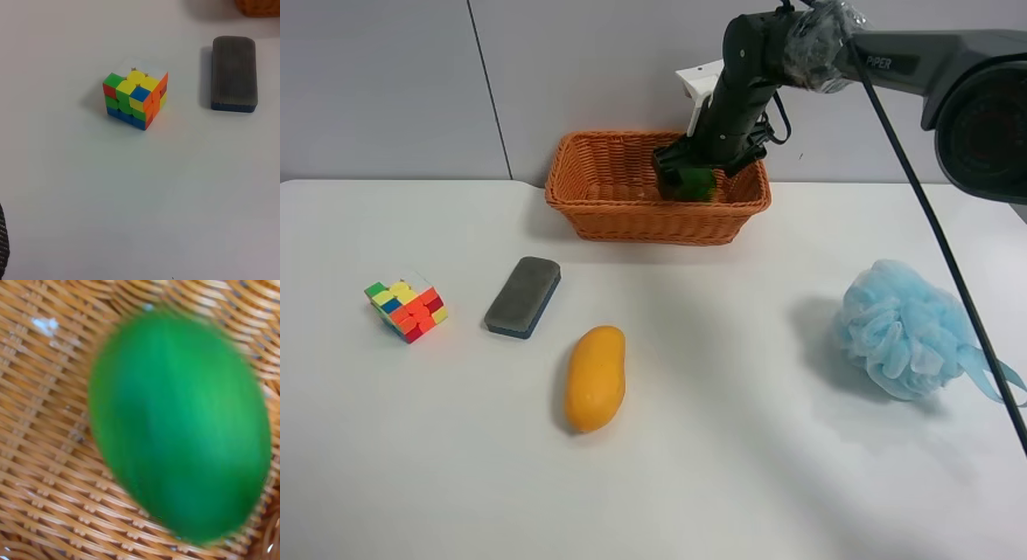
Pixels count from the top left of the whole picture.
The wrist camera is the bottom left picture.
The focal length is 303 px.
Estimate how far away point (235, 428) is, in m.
0.127
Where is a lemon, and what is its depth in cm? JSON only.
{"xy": [178, 424], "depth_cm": 12.1}
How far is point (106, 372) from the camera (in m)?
0.155
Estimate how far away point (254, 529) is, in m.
0.199
